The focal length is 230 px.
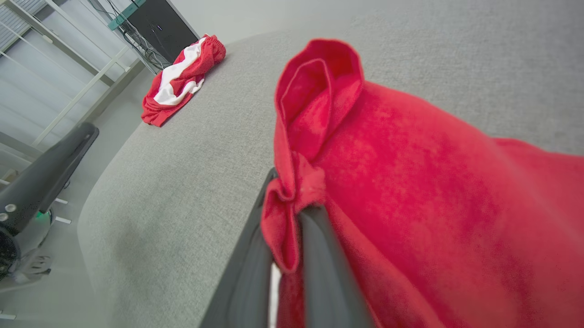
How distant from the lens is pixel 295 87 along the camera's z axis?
0.112m

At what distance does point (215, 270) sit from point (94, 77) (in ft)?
9.859

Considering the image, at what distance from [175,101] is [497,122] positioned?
402 mm

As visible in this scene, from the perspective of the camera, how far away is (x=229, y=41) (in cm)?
90.6

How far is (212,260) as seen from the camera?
0.177m

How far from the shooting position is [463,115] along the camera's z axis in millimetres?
150

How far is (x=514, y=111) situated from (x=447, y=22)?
0.136 metres

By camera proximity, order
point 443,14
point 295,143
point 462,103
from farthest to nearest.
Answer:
1. point 443,14
2. point 462,103
3. point 295,143

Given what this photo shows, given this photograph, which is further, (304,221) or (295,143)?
(295,143)

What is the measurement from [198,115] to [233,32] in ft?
2.273

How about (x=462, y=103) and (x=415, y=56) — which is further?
(x=415, y=56)

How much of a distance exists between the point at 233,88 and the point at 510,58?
0.985 feet

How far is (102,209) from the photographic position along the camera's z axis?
0.308 meters

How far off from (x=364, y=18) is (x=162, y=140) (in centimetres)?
33.3

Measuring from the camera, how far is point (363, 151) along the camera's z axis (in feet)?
0.386

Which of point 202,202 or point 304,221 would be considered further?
point 202,202

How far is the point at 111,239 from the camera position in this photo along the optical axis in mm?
262

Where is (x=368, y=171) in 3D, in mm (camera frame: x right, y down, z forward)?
(40, 6, 116)

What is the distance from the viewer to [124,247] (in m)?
0.242

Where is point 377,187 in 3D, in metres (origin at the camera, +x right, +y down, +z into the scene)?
(0.044, 0.014, 0.116)

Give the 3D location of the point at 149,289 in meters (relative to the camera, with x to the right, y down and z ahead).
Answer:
(-0.127, 0.115, 0.194)

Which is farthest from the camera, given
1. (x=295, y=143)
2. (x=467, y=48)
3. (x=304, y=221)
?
(x=467, y=48)

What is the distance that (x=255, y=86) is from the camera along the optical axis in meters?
0.301
